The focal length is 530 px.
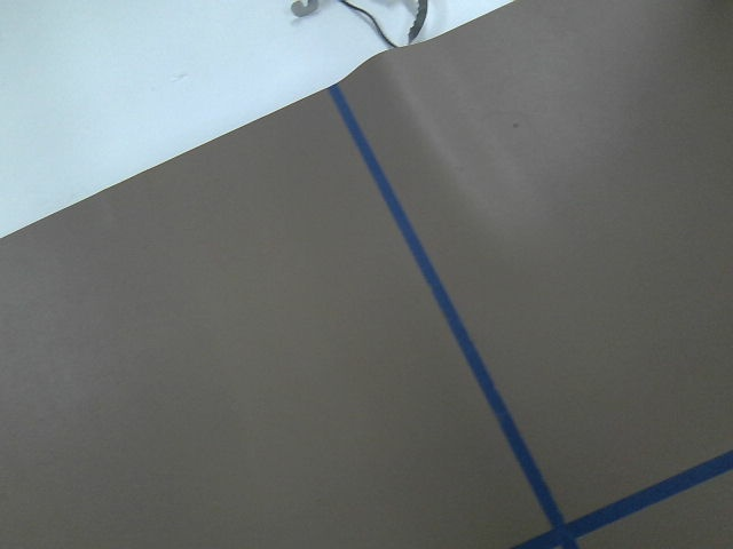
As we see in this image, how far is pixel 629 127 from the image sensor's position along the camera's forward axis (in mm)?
422

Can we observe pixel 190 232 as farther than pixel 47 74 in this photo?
No

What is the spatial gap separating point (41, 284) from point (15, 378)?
83 millimetres

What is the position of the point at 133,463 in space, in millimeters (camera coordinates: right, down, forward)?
(-178, 142, 404)

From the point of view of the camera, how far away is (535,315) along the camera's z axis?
38.8 cm

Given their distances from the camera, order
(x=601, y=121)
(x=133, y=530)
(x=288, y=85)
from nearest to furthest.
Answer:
(x=133, y=530) → (x=601, y=121) → (x=288, y=85)

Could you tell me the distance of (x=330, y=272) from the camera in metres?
0.426

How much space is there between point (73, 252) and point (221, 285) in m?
0.148

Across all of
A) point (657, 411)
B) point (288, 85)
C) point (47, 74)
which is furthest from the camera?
point (47, 74)

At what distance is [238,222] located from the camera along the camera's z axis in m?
0.455

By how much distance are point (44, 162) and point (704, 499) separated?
73.8 centimetres

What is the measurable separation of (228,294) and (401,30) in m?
0.387

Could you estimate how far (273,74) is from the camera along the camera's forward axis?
63.1 centimetres

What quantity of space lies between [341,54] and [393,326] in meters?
0.376

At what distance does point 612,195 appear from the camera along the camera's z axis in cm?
40.7

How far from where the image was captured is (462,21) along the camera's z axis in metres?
0.612

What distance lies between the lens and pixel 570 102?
17.23 inches

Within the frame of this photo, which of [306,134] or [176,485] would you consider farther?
[306,134]

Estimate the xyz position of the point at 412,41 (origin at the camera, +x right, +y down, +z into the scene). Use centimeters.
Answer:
(5.2, -26.9, 60.7)

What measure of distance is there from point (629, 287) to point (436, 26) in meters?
0.392

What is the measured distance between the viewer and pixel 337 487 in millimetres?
375

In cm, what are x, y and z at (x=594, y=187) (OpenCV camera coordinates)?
(17.6, -7.0, 41.1)

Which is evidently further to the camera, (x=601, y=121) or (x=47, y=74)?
(x=47, y=74)
